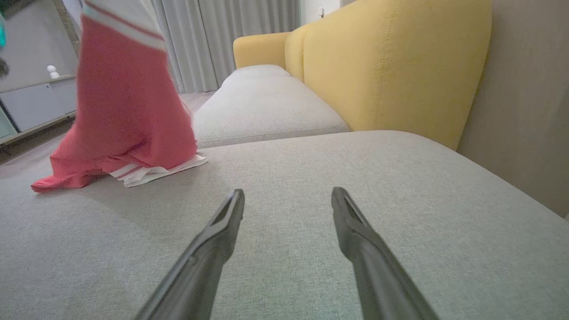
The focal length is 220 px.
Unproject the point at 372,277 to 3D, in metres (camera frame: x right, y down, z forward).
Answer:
(0.027, 0.030, 0.066)

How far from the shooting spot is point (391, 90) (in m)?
0.556

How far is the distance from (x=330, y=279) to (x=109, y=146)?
0.344 metres

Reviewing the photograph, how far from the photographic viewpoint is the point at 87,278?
0.198m

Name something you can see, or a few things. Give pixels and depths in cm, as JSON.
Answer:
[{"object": "cushion", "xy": [400, 178], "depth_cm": 30.5}]

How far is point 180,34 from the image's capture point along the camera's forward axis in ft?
10.019

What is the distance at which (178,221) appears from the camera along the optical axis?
0.251 meters

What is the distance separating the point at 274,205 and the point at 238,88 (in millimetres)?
1045

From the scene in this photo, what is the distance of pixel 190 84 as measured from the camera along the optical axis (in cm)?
339.6

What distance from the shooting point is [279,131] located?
2.065 feet

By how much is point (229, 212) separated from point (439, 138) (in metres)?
0.731

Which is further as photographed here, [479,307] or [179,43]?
[179,43]

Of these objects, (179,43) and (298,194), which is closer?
(298,194)

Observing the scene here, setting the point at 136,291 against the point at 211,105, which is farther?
the point at 211,105

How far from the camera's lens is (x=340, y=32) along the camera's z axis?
2.438 ft

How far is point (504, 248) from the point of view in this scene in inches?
7.98

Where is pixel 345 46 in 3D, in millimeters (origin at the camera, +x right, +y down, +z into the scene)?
(196, -428, 704)

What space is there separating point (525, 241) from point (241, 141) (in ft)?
1.912
